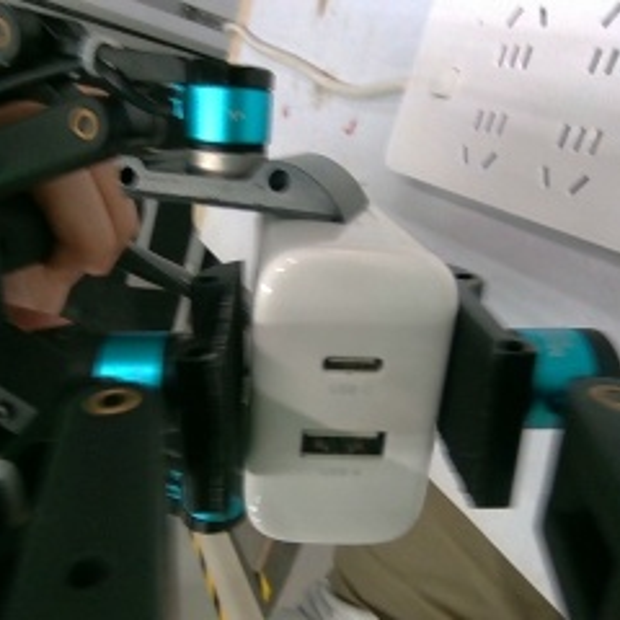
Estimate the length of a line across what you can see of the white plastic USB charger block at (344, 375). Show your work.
True size ~ 3.0 cm
Endpoints: (254, 370), (439, 382)
Apparent size = sqrt((439 - 254)**2 + (382 - 370)**2) = 185 px
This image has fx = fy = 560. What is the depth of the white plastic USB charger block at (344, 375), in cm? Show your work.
Depth = focal length * true size / apparent size = 560 * 3.0 / 185 = 9.1 cm
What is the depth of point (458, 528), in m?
0.409
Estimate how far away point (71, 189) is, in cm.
15.7
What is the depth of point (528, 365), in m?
0.079
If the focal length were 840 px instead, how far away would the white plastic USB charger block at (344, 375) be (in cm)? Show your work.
Depth = focal length * true size / apparent size = 840 * 3.0 / 185 = 13.6 cm
